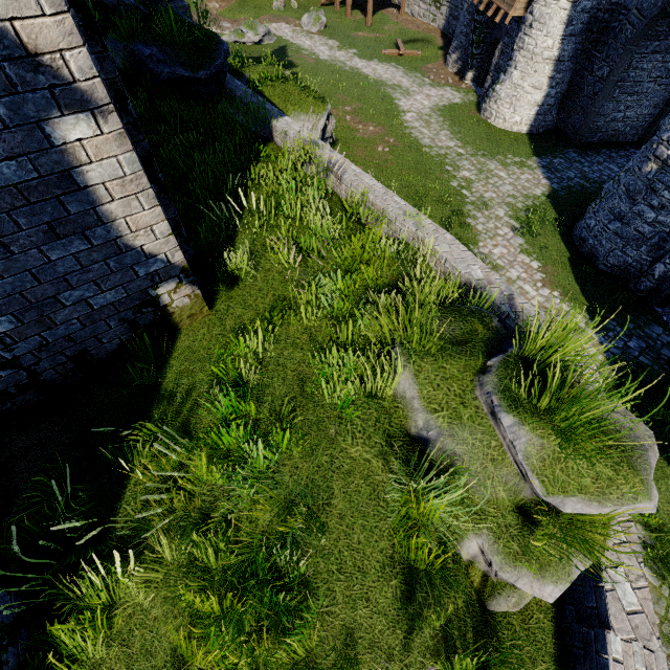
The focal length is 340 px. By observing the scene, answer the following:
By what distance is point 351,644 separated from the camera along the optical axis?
3055 millimetres

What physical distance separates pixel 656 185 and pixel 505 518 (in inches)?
531

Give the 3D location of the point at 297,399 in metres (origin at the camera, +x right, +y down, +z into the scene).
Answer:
(-0.49, 0.84, 4.39)

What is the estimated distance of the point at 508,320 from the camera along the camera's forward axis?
5457mm

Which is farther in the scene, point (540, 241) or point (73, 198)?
point (540, 241)

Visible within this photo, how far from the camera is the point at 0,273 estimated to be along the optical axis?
3.11 metres

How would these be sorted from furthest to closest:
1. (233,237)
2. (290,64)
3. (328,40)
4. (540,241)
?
(328,40)
(290,64)
(540,241)
(233,237)

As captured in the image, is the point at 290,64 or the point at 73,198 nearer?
the point at 73,198

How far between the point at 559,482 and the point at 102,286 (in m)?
5.22

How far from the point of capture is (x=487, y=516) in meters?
3.51

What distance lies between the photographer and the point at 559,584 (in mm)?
3332

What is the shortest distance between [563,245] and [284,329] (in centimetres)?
1393

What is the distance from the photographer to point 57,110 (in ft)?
8.50

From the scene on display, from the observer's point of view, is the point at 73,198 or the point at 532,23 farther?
the point at 532,23

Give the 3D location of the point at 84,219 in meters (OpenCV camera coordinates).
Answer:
(-2.40, -1.11, 3.21)

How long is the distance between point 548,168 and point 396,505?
19986mm

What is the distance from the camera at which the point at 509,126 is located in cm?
1941

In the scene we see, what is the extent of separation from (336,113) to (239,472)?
22363mm

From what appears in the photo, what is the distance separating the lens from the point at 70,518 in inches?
138

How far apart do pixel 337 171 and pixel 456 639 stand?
807cm

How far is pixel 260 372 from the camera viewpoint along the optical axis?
15.1ft

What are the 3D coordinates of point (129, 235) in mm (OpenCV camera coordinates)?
(-2183, -1061, 3555)

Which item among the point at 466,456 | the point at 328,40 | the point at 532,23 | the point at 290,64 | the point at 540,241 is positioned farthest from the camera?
the point at 328,40
